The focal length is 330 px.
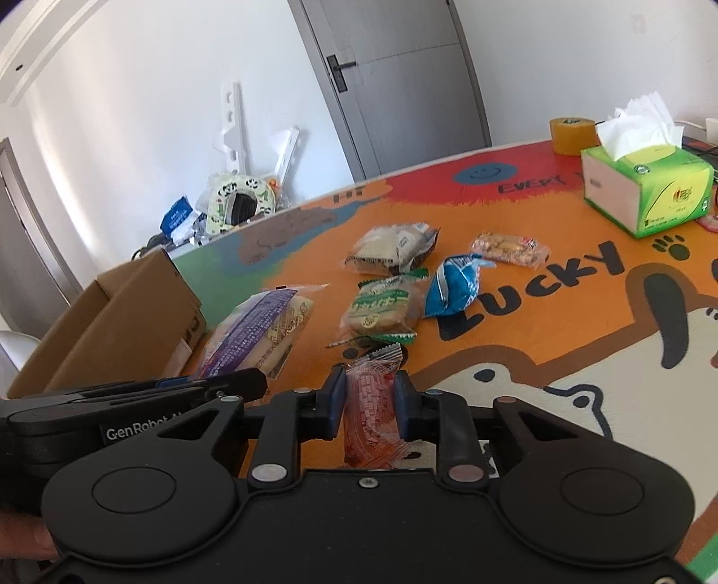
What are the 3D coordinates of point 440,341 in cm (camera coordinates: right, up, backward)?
(4.8, -2.9, -21.9)

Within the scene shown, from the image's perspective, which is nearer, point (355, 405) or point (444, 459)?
point (444, 459)

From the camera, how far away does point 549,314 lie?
203 mm

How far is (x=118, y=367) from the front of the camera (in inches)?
7.98

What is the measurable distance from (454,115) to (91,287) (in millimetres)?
1924

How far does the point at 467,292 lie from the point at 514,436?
0.153 metres

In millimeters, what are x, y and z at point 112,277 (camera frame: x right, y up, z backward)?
(-295, 23, -305)

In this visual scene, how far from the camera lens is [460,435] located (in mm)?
73

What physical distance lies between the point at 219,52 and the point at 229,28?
155 mm

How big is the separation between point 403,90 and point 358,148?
1.422 feet

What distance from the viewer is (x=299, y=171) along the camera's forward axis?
6.022 feet

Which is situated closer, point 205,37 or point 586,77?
point 586,77

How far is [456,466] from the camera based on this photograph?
0.197 feet

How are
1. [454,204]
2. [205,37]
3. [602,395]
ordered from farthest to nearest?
[205,37] → [454,204] → [602,395]

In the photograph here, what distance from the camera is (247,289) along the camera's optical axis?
37.1cm

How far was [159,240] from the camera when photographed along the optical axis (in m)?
1.890

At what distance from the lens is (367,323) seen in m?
0.220

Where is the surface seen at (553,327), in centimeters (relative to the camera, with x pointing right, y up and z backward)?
(12.0, -1.9, -19.4)

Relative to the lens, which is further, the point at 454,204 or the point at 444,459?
the point at 454,204

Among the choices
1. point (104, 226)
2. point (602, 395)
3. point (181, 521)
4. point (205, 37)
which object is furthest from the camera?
point (104, 226)

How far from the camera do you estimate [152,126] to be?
155.9 centimetres

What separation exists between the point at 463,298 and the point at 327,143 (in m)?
1.789

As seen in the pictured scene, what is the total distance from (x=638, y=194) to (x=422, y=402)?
0.257 m
